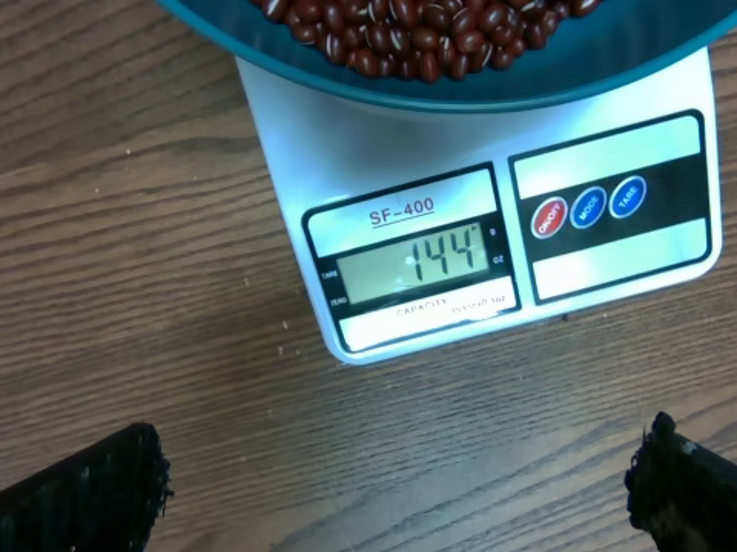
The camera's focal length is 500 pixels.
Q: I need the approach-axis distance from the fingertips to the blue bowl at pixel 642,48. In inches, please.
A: approx. 1.5 in
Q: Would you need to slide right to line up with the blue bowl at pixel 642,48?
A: yes
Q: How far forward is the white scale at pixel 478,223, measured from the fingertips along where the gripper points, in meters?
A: approx. 0.096 m
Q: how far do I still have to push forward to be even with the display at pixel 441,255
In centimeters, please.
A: approx. 9.4 cm
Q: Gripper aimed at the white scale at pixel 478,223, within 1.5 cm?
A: no
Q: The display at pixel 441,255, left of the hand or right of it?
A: right
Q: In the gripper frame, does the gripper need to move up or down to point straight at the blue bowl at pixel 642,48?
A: up
